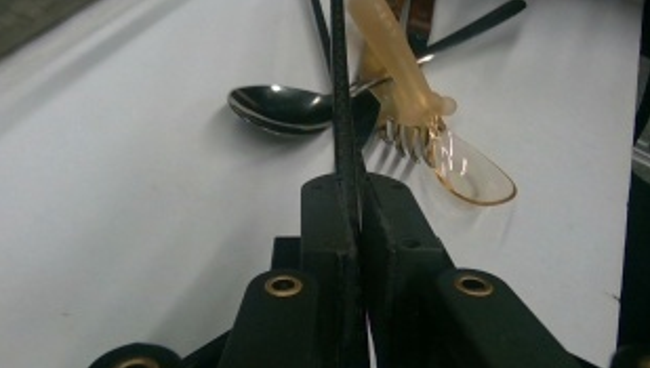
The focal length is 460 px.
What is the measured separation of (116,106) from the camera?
0.184 meters

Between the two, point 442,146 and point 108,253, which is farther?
point 442,146

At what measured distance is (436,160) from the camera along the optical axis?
198 mm

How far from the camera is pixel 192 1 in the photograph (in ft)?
0.757

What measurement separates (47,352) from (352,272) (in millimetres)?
104

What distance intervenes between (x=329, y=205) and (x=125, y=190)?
0.336 ft

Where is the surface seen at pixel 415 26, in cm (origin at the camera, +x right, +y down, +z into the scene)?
(4.7, -8.2, 23.8)

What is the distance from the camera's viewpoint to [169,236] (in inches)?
6.17

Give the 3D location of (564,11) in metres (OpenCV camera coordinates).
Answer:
(0.152, -0.109, 0.293)

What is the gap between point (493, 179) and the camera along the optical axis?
0.658ft

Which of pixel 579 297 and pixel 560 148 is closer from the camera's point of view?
pixel 579 297

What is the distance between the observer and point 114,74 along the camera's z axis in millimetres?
193

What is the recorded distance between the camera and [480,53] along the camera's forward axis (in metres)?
0.251

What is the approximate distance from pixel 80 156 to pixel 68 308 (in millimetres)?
58

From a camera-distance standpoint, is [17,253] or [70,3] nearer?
[17,253]

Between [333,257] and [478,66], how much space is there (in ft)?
0.654

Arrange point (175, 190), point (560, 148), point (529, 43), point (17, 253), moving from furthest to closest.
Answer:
point (529, 43)
point (560, 148)
point (175, 190)
point (17, 253)

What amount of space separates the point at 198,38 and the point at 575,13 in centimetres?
23.6

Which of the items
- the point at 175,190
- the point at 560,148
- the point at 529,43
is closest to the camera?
the point at 175,190

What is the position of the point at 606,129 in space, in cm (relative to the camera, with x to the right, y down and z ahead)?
(14.2, -2.8, 23.4)

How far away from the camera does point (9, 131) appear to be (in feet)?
0.549

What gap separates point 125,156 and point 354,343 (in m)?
0.128

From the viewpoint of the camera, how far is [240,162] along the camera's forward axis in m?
0.180
